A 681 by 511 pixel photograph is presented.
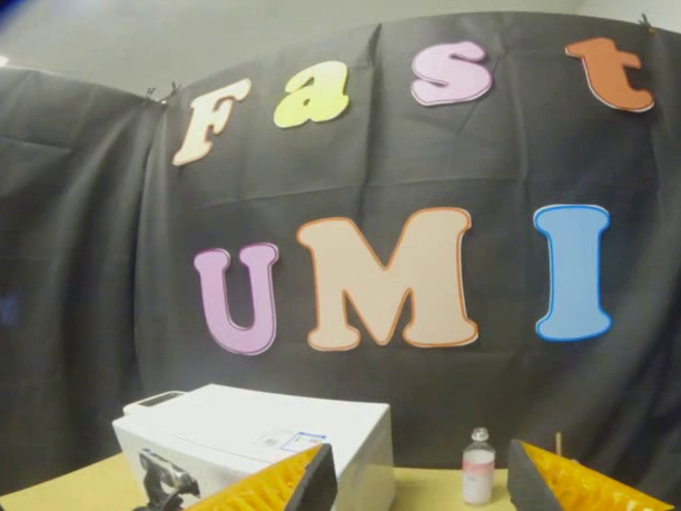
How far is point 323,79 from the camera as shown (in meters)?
0.851

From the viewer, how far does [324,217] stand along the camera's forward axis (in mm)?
793

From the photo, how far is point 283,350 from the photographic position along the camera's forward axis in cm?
81.4

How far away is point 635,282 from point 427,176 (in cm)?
49.2

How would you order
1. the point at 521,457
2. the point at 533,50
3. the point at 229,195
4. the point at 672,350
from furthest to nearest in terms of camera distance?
1. the point at 229,195
2. the point at 533,50
3. the point at 672,350
4. the point at 521,457

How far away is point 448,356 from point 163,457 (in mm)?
580

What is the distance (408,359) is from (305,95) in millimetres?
790

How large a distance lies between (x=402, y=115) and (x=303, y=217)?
0.347 meters

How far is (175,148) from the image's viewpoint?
3.532ft

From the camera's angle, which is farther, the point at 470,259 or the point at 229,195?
the point at 229,195

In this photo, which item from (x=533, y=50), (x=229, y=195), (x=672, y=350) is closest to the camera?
(x=672, y=350)

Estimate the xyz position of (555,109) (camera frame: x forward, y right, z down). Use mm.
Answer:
(602, 430, -379)

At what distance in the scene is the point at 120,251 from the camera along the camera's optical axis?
106.7cm

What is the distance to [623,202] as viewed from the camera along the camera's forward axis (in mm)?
530

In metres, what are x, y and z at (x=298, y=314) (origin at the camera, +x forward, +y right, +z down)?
(0.801, -0.098, 0.149)

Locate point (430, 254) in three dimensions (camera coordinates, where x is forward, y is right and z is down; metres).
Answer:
(0.687, 0.176, -0.004)

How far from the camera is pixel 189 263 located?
974mm

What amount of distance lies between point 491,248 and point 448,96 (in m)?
0.415

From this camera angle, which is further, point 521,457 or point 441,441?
point 441,441

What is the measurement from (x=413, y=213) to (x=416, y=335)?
0.931 feet

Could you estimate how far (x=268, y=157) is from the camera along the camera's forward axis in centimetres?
88.4

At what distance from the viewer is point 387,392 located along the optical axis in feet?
2.296

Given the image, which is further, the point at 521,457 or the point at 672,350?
the point at 672,350
